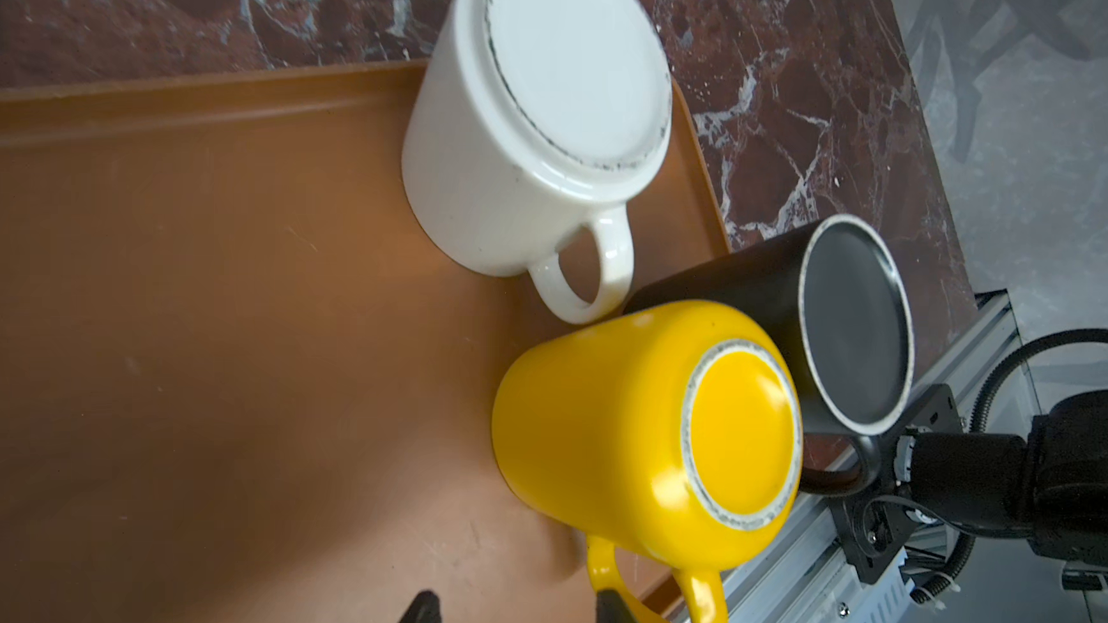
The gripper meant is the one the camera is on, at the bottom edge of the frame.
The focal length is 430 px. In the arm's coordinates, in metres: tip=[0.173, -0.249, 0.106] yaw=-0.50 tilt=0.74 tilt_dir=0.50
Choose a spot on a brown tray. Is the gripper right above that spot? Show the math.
Brown tray: pixel (207, 367)
Spot straight below the gripper: (411, 532)
Error right in the picture ~ -0.075 m
Error up in the picture ~ 0.059 m
Picture right, in the arm's axes = (cos(yaw), sin(yaw)) = (cos(-0.50), sin(-0.50)) = (0.878, -0.479)
Picture up, in the arm's axes = (-sin(yaw), cos(yaw)) = (0.479, 0.878)
Move = error right * picture right + error up * picture up = -0.075 * (0.878, -0.479) + 0.059 * (0.479, 0.878) = (-0.038, 0.088) m
Target = tip + move = (0.173, -0.249) + (-0.038, 0.088) = (0.135, -0.161) m
Length of the move = sqrt((-0.038)**2 + 0.088**2) = 0.096 m
Lined up (within 0.02 m)? 0.096 >= 0.02, so no
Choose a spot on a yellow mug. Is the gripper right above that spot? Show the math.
Yellow mug: pixel (645, 421)
Spot straight below the gripper: (411, 532)
Error right in the picture ~ 0.039 m
Error up in the picture ~ 0.041 m
Picture right, in the arm's axes = (cos(yaw), sin(yaw)) = (cos(-0.50), sin(-0.50)) = (0.878, -0.479)
Picture up, in the arm's axes = (-sin(yaw), cos(yaw)) = (0.479, 0.878)
Move = error right * picture right + error up * picture up = 0.039 * (0.878, -0.479) + 0.041 * (0.479, 0.878) = (0.054, 0.017) m
Target = tip + move = (0.173, -0.249) + (0.054, 0.017) = (0.227, -0.232) m
Length of the move = sqrt(0.054**2 + 0.017**2) = 0.057 m
Lined up (within 0.02 m)? 0.057 >= 0.02, so no
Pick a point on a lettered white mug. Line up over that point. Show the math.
Lettered white mug: pixel (539, 120)
Spot straight below the gripper: (411, 532)
Error right in the picture ~ 0.013 m
Error up in the picture ~ 0.122 m
Picture right, in the arm's axes = (cos(yaw), sin(yaw)) = (cos(-0.50), sin(-0.50)) = (0.878, -0.479)
Picture up, in the arm's axes = (-sin(yaw), cos(yaw)) = (0.479, 0.878)
Move = error right * picture right + error up * picture up = 0.013 * (0.878, -0.479) + 0.122 * (0.479, 0.878) = (0.070, 0.101) m
Target = tip + move = (0.173, -0.249) + (0.070, 0.101) = (0.243, -0.148) m
Length of the move = sqrt(0.070**2 + 0.101**2) = 0.123 m
Lined up before the move (within 0.02 m)? 0.123 >= 0.02, so no
